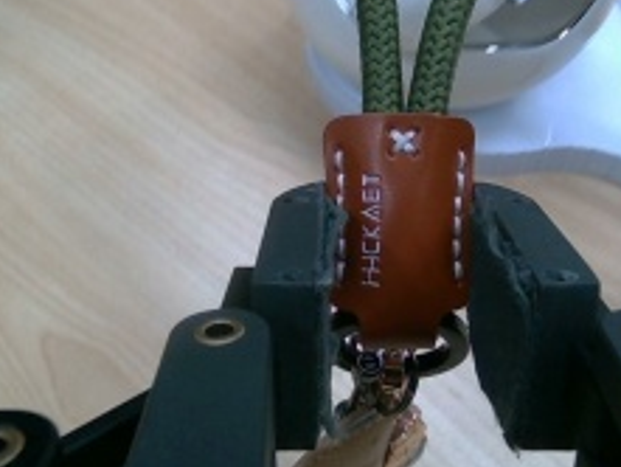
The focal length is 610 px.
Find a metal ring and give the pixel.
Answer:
(403, 358)

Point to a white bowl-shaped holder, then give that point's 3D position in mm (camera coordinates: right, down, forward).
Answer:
(540, 21), at (83, -76, 211)

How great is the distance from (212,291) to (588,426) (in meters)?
0.182

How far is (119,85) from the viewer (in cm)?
30.3

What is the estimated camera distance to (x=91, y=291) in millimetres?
245

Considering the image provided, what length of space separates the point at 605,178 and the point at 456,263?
0.198 m

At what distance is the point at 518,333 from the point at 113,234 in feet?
0.690

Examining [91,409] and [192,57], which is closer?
[91,409]

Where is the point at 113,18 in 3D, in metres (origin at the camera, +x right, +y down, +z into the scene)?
(-0.106, -0.116, 0.331)

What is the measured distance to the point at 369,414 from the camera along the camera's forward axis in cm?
9.8

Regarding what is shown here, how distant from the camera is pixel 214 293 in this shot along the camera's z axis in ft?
0.790

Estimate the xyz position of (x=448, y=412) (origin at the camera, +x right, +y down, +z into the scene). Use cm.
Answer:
(4.8, 6.2, 21.2)

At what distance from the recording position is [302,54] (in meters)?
0.309

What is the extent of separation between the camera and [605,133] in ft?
0.838

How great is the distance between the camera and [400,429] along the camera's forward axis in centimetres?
10.1

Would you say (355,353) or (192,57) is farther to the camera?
(192,57)

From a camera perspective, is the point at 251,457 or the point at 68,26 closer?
the point at 251,457

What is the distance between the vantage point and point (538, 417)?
0.078 m

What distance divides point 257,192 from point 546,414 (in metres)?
0.199
